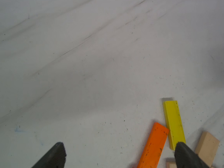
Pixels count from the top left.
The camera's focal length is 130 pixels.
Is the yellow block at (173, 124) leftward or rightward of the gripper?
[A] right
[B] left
[A]
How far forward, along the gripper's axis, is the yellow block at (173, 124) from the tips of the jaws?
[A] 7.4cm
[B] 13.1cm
[B]
